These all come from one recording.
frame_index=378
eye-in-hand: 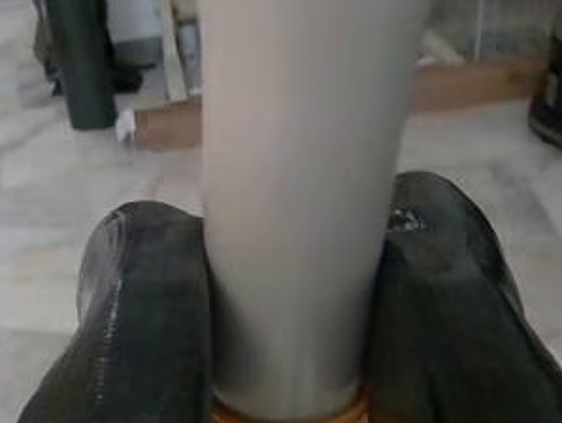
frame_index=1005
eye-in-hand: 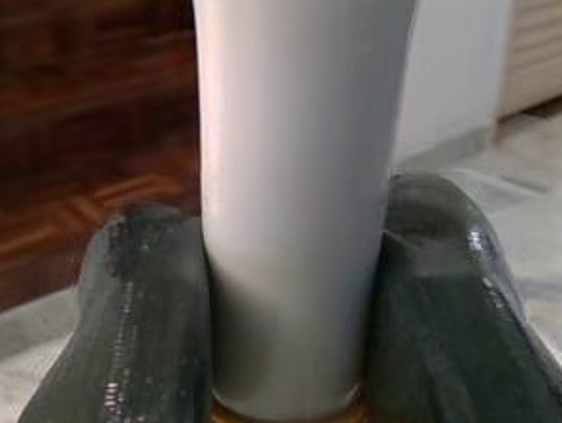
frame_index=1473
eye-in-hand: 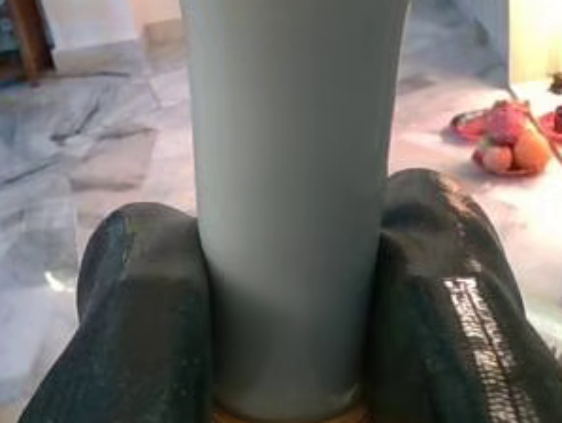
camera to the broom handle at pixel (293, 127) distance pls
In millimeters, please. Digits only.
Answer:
73
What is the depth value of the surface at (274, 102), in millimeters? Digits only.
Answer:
72
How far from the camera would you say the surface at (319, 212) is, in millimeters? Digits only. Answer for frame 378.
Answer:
78
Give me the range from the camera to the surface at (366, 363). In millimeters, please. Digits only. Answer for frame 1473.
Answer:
91
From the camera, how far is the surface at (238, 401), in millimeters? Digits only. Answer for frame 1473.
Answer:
90
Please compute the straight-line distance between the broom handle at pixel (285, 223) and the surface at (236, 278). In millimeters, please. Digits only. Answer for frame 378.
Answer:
8
